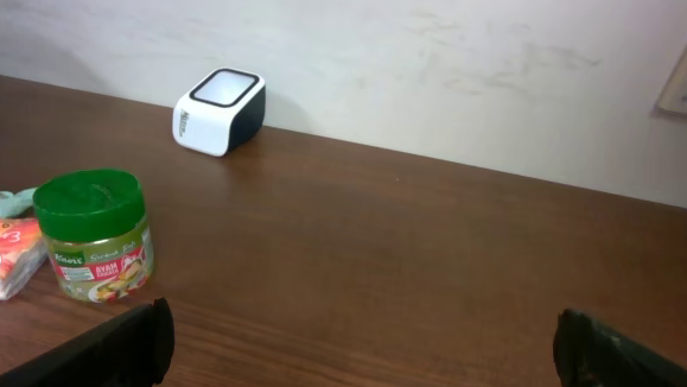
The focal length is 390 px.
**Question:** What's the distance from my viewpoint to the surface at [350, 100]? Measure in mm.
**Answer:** Maybe 605 mm.

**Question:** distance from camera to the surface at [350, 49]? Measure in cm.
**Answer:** Roughly 56.8 cm from the viewpoint.

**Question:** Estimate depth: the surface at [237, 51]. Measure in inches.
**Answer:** 23.7 in from the camera.

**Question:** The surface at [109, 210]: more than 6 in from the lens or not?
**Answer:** yes

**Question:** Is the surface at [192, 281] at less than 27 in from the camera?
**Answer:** yes

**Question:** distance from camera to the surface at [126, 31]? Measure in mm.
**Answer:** 619 mm from the camera.

